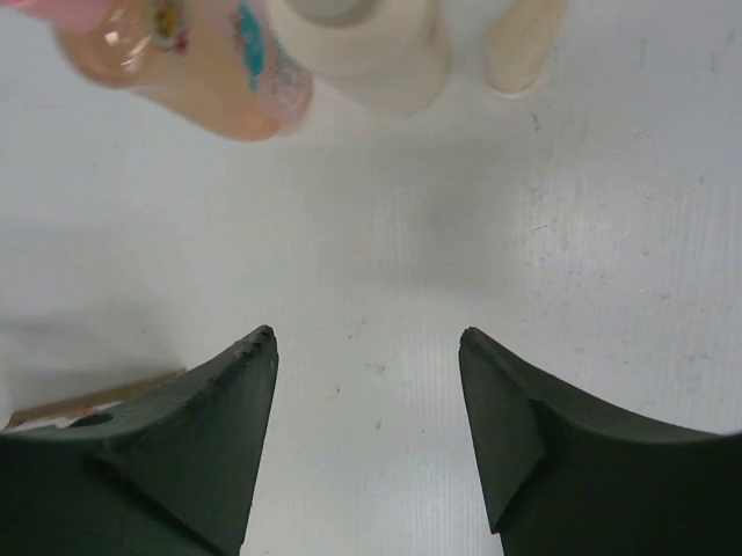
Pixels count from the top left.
gripper to the beige bottle seen at (206, 58): go left or go right?
Answer: left
Distance from the jaw tips to the white bottle seen at (379, 51) along the approach axis? Measure in centimetres.
Answer: 10.3
What is the lateral distance, with direction, from the gripper tips to the white bottle seen at (379, 51)? Measure in centimetres.
Answer: 0.4 right
